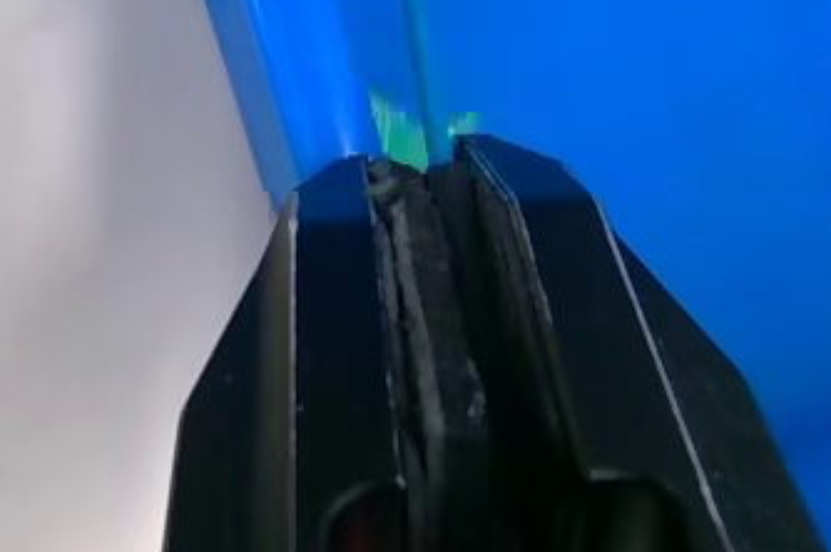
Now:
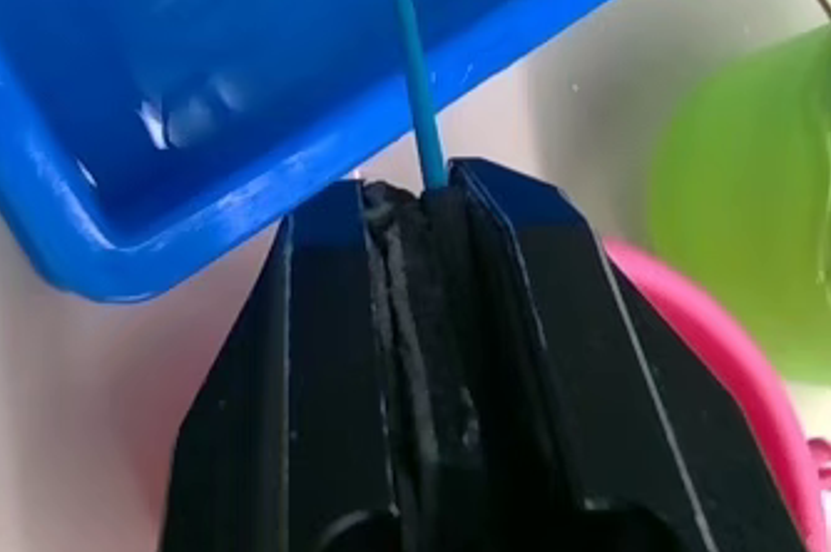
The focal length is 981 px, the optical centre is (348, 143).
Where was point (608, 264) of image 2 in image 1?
on the gripper
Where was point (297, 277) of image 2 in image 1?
on the gripper
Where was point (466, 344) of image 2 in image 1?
on the gripper
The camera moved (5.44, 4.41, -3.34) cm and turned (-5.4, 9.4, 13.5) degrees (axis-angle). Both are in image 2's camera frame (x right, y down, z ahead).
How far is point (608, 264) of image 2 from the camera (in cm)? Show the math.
Same point in image 1: it moves with the camera, so can't triangulate
Estimated depth ≈ 7.0 cm
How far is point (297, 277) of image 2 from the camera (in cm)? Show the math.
Same point in image 1: it moves with the camera, so can't triangulate
Estimated depth ≈ 7.0 cm
